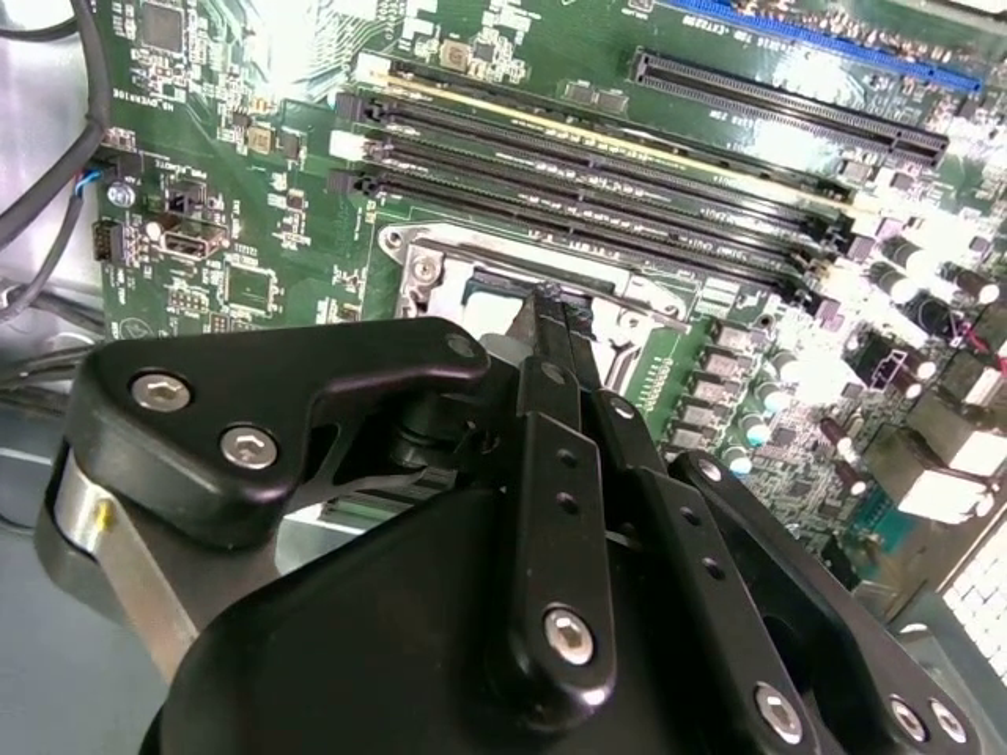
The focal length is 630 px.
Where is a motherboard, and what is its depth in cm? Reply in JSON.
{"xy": [760, 184], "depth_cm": 18.5}
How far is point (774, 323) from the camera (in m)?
0.209
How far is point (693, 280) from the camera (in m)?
0.202
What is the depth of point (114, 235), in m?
0.203
